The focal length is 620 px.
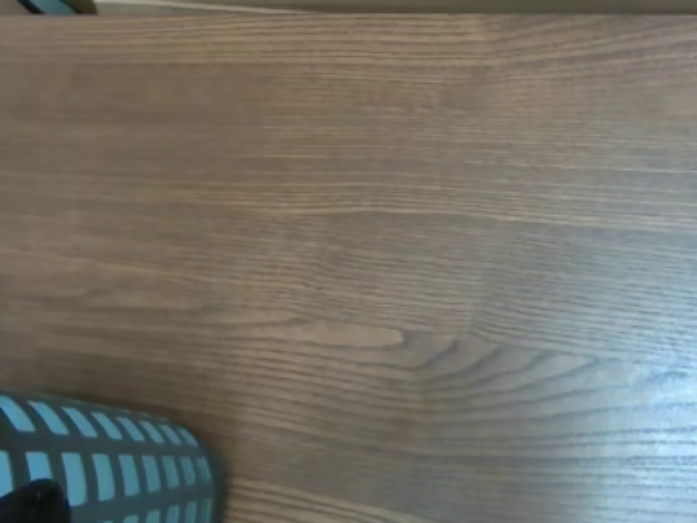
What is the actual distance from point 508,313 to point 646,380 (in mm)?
99

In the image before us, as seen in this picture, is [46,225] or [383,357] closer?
[383,357]

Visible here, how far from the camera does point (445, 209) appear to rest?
1.501 ft

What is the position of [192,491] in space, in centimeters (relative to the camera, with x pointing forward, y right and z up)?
(38.1, -9.5, -14.2)

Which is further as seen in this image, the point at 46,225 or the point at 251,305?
the point at 46,225

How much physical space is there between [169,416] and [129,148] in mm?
234

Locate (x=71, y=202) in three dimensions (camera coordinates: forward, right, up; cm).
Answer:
(55.9, -23.9, 5.1)

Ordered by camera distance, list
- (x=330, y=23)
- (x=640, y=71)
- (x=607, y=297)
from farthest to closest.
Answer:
(x=330, y=23) > (x=640, y=71) > (x=607, y=297)

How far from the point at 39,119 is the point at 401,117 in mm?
340

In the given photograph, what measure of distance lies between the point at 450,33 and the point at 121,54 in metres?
0.299

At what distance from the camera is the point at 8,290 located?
0.556m

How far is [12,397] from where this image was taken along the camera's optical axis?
27.9 centimetres

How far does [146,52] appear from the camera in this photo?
0.577 m

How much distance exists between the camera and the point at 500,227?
0.442 meters

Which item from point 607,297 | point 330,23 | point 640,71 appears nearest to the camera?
point 607,297

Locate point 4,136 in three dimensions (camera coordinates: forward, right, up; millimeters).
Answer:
(601, -316, 114)

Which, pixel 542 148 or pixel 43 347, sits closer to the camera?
pixel 542 148

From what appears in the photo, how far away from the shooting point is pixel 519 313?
1.386ft

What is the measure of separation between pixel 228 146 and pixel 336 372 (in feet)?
0.691

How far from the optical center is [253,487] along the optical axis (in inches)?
17.55

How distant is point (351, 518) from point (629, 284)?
0.247 meters

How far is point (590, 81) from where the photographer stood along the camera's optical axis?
449 millimetres

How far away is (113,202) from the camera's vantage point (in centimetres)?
54.7
